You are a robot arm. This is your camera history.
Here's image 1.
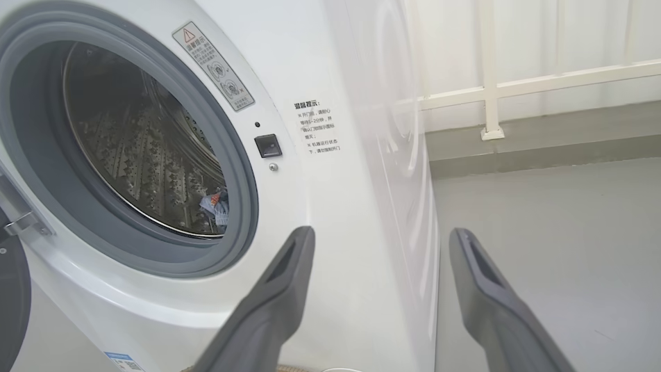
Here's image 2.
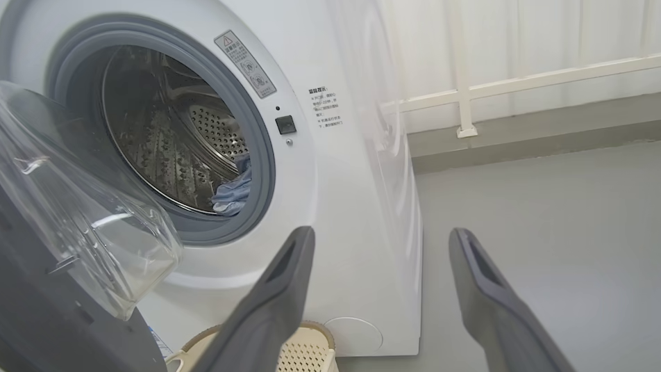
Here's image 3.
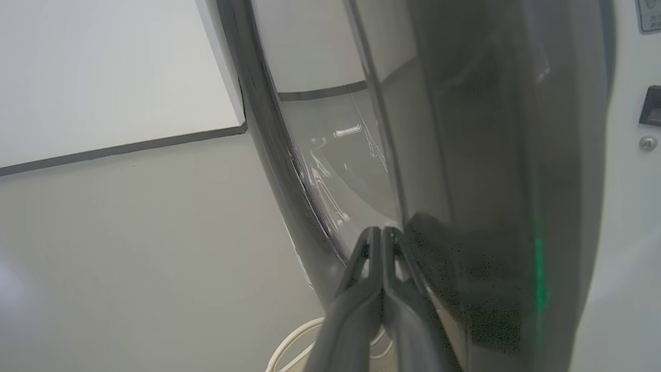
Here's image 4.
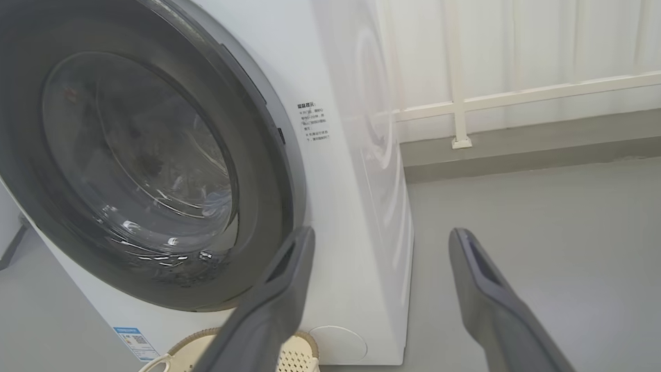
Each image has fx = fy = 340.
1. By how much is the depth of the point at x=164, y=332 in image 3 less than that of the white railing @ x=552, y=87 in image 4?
275 mm
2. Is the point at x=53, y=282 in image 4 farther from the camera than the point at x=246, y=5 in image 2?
yes
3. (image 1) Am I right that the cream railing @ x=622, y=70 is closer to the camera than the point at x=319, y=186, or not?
no
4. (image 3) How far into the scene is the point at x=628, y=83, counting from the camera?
162 mm
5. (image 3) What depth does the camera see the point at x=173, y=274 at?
877 mm
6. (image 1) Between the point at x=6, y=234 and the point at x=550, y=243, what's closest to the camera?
the point at x=6, y=234
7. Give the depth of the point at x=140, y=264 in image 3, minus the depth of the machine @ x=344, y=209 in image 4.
489 mm
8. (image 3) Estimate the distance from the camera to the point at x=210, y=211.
1095 mm
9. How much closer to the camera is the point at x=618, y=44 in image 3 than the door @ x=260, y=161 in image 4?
232 mm
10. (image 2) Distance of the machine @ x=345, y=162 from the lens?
410 mm
